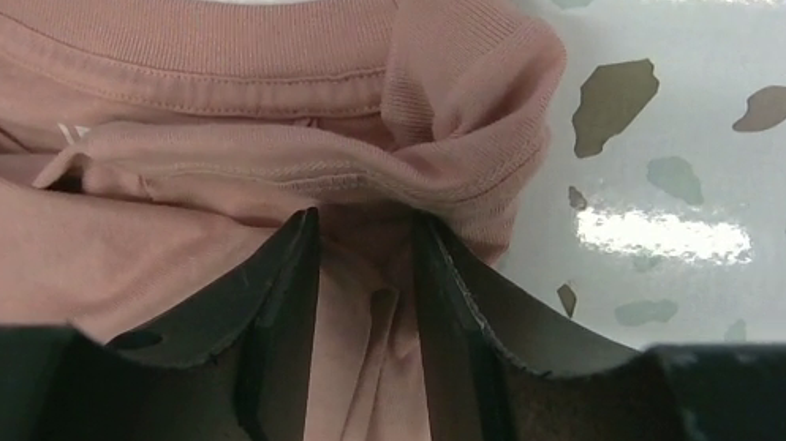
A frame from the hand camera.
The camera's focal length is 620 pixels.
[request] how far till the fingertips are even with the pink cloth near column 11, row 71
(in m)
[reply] 0.036 metres
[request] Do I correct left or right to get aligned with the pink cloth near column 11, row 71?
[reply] left
